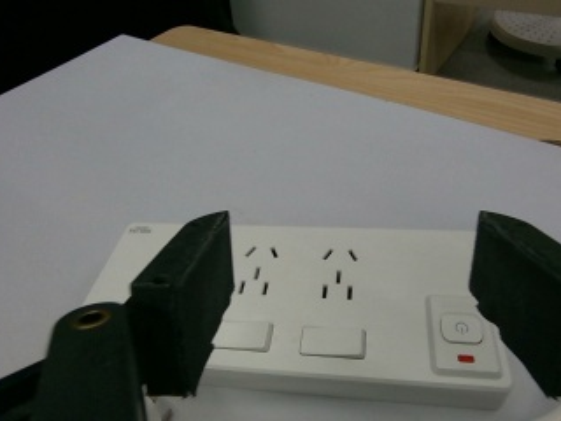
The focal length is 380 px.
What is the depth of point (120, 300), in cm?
20.1
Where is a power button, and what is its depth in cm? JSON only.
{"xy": [461, 332], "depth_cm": 17.0}
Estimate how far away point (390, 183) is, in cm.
27.7
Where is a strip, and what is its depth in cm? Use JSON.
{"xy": [333, 307], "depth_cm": 18.6}
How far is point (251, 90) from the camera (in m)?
0.386
